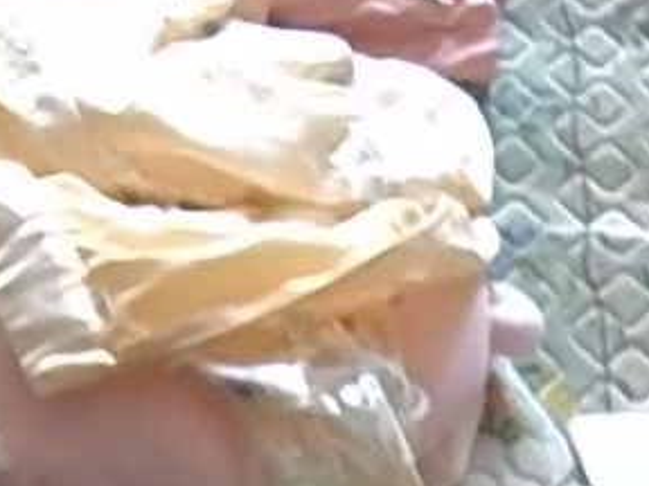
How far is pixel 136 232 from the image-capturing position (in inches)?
25.07

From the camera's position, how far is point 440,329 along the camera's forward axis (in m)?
0.694

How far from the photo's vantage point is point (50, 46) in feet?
2.426

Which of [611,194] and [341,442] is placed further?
[611,194]

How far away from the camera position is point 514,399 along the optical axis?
2.528 feet

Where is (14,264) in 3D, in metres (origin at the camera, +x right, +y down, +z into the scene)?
(-0.153, 0.010, 0.623)

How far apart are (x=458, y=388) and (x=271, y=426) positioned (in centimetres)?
11.8

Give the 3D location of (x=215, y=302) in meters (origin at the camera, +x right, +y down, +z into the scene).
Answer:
(-0.053, 0.028, 0.615)

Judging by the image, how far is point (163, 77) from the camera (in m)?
0.752

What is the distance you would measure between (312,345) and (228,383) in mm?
55

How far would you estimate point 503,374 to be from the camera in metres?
0.778

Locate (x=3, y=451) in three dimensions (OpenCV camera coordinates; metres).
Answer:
(-0.152, 0.097, 0.604)

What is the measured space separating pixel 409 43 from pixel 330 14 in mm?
60

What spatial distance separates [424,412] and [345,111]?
22.4 cm

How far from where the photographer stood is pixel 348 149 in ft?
2.525

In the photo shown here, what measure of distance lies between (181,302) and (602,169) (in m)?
0.391

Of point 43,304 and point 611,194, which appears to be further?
point 611,194

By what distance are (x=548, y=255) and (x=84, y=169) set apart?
321 millimetres

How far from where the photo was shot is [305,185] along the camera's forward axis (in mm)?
756

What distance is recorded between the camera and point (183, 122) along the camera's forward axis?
2.430ft
